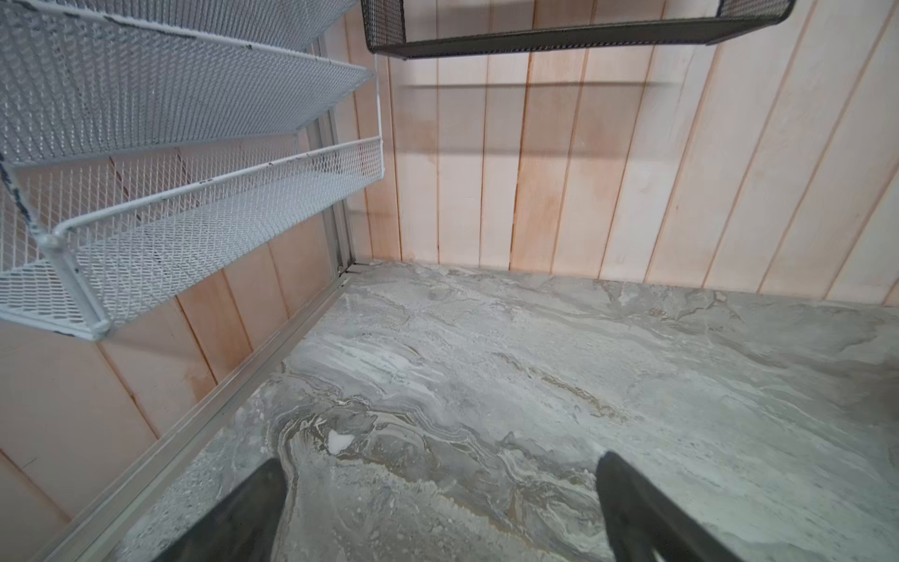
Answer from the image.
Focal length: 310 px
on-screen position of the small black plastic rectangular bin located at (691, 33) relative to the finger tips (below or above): Above.
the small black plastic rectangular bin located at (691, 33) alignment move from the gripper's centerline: Right by 9 inches and up by 6 inches.
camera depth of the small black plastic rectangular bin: 11 inches.
